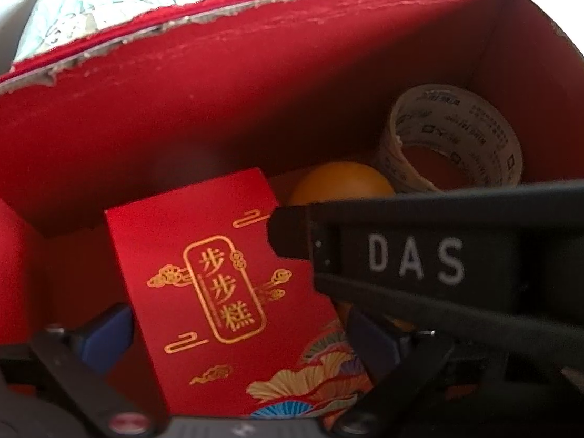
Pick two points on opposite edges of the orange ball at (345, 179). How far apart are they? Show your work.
Physical size ≈ 4.4 cm
Edge pixels: (296, 185), (383, 176)
Apparent size = √((383 - 296)² + (185 - 176)²) = 87 px
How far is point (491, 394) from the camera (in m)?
0.061
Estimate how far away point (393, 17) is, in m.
0.154
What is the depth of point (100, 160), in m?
0.185
